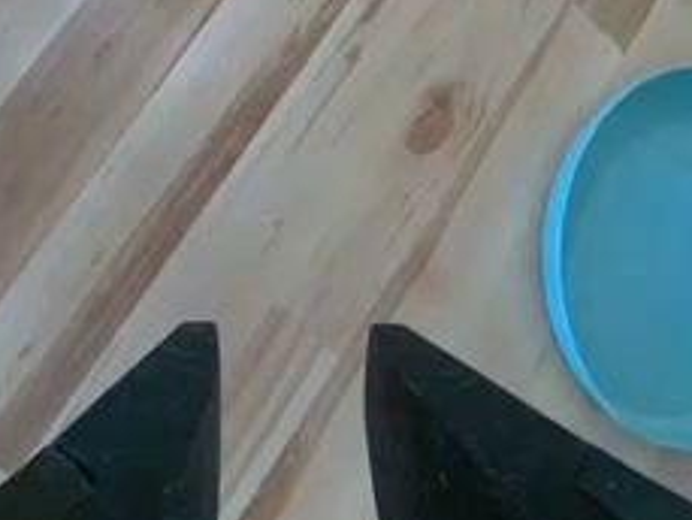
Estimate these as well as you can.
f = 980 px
### How far apart are the point at (252, 149) and the point at (527, 273) in real space, point to point in metres? Leave out the unit.
0.152

### How far is the point at (506, 191) away from the point at (657, 170) in metres? Leave out the unit.
0.093

### So how far away from us is the point at (657, 170) in this picture in metres? Leave out the unit.
0.512

### From the camera, how far is the point at (31, 49) in metres? Leave out the unit.
0.355

